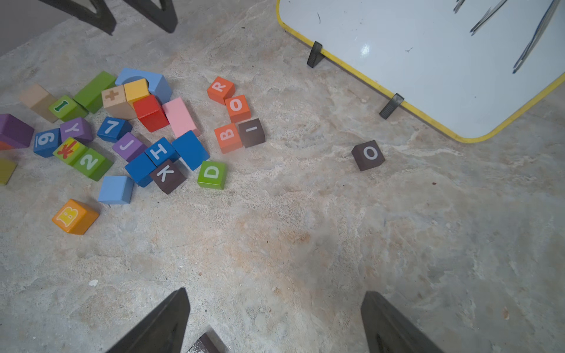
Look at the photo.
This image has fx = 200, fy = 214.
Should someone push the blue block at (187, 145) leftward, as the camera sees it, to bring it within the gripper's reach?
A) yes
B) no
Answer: B
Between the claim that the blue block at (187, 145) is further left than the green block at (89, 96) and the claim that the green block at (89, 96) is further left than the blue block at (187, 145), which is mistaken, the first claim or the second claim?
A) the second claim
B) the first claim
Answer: B
